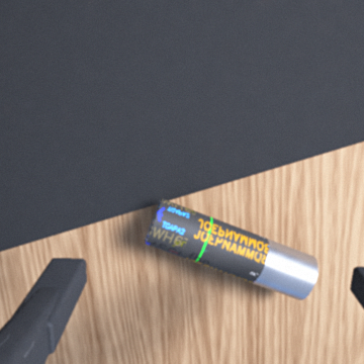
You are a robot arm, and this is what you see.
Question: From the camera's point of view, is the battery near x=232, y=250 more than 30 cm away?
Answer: no

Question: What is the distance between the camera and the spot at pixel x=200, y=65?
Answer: Roughly 14.7 cm from the viewpoint.

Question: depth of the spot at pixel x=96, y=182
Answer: Approximately 16.1 cm.

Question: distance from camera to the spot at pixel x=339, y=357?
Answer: About 18.3 cm from the camera.

